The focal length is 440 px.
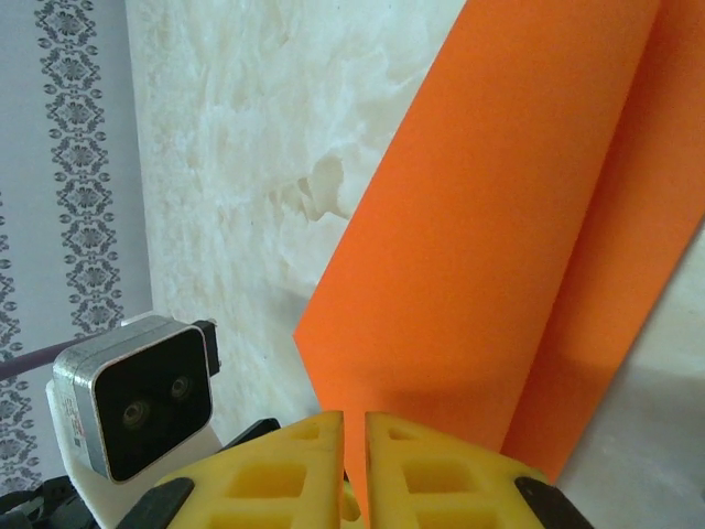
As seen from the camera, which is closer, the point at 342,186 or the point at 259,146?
the point at 342,186

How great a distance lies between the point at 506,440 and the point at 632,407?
1.17 inches

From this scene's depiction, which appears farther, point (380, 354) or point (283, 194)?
point (283, 194)

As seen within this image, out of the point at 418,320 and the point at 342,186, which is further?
the point at 342,186

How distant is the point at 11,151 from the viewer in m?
0.57

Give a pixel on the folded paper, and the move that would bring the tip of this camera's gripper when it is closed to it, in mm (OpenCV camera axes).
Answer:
[496,220], offset (28, -45, -7)

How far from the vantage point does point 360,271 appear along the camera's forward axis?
92mm

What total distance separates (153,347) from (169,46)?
356 mm

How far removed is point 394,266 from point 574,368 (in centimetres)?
4.5

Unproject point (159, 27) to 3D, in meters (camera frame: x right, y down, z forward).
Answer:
(-0.189, -0.236, 0.418)

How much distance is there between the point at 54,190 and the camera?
60.5 cm

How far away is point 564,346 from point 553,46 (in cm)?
6.0

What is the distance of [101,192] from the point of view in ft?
2.08

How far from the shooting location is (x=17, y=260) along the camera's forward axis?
59.2 cm

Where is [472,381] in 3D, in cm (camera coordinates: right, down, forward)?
(2.6, 2.5, 9.5)

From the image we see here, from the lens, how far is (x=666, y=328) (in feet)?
0.27

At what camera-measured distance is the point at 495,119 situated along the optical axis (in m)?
0.08

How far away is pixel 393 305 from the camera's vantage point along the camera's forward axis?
0.09 m
